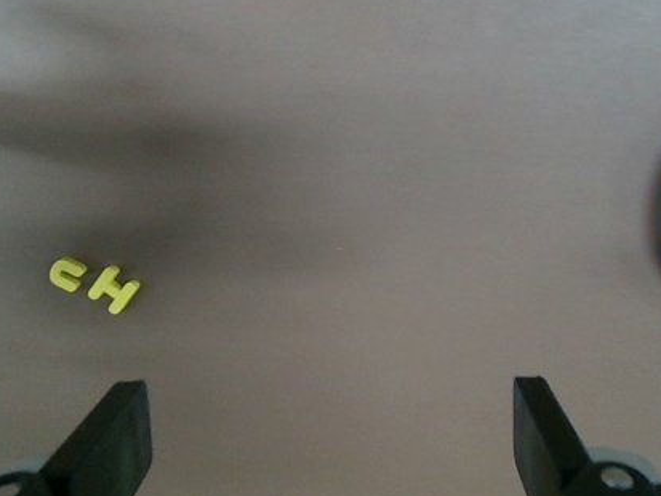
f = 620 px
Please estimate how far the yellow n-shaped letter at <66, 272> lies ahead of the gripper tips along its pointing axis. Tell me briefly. The yellow n-shaped letter at <66, 272>: 332 millimeters.
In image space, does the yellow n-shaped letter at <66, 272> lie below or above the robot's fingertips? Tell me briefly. The yellow n-shaped letter at <66, 272> appears above the robot's fingertips in the photo.
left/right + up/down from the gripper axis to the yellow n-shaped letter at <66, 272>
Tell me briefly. Shift 234 millimeters to the left and 68 millimeters down.
